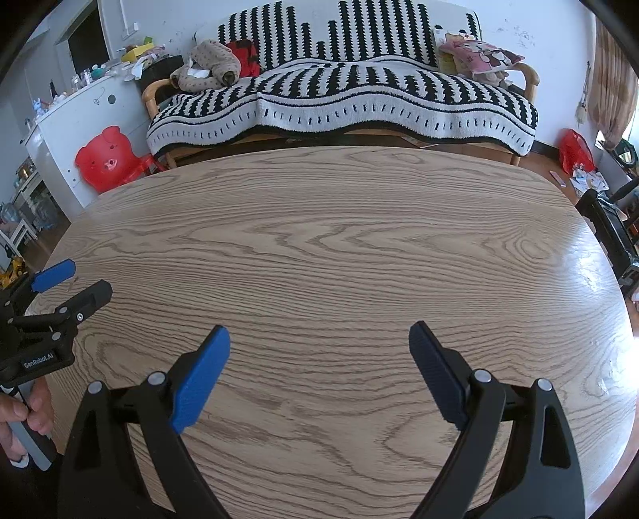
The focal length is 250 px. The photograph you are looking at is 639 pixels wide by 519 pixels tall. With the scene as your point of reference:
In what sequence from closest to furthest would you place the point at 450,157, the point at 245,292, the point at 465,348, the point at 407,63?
the point at 465,348, the point at 245,292, the point at 450,157, the point at 407,63

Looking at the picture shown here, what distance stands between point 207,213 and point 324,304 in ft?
0.687

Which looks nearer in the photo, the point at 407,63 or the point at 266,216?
the point at 266,216

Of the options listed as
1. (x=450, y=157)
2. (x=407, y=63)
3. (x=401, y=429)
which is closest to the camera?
(x=401, y=429)

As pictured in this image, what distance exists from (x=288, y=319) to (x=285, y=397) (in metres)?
0.065

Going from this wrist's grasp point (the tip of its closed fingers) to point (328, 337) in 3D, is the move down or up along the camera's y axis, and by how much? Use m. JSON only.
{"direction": "down", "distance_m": 0.023}

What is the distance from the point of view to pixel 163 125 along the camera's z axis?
777 mm

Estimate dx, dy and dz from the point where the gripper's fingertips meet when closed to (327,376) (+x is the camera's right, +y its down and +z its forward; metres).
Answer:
(0.004, 0.048, 0.037)

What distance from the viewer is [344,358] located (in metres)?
0.173

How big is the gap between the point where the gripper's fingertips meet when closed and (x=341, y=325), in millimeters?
65

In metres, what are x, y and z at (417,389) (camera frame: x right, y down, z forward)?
(0.071, 0.093, 0.150)

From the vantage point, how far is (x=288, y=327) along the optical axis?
0.635 feet

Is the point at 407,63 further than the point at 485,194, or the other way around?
the point at 407,63

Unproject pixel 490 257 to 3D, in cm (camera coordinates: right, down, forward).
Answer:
(17.6, -0.4, 21.0)

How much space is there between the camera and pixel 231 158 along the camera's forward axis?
1.295ft

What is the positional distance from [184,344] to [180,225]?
17.8cm

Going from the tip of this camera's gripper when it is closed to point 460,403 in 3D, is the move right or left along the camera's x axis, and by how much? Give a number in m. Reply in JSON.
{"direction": "right", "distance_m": 0.044}

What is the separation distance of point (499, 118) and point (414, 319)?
867mm

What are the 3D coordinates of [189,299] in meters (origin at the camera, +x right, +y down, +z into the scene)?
(-0.132, 0.039, 0.220)

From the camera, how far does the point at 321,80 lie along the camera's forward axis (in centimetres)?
66.6

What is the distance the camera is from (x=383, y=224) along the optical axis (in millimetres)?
252

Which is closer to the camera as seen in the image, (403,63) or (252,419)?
(252,419)

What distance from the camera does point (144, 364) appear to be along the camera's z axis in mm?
178

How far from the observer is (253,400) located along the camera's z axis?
6.23 inches

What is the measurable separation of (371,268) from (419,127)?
710 mm

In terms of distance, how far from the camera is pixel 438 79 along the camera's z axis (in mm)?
598

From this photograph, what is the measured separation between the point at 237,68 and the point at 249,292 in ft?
3.572
